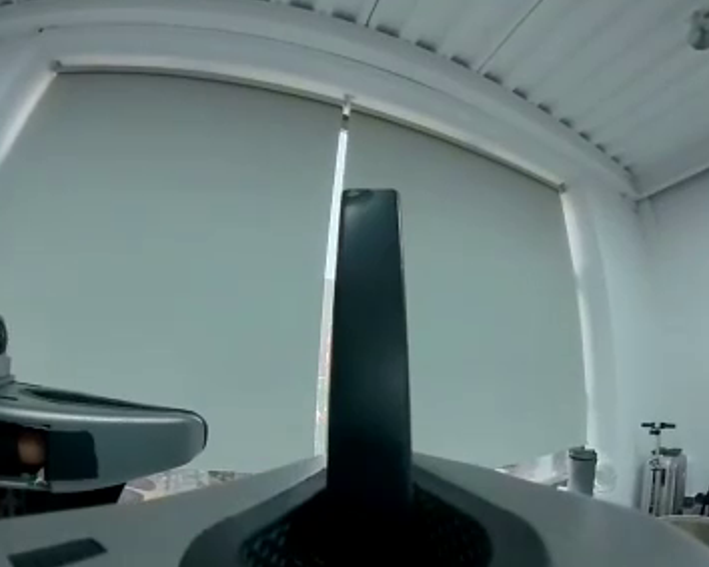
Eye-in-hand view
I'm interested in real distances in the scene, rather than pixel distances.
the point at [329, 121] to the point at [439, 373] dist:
5 ft
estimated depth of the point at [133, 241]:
4 ft
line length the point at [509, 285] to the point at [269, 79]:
6 ft
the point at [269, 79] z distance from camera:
5 ft
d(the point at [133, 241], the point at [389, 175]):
4 ft
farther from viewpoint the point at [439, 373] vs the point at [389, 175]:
The point at [389, 175]
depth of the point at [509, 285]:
5 ft
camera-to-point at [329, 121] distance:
5 ft
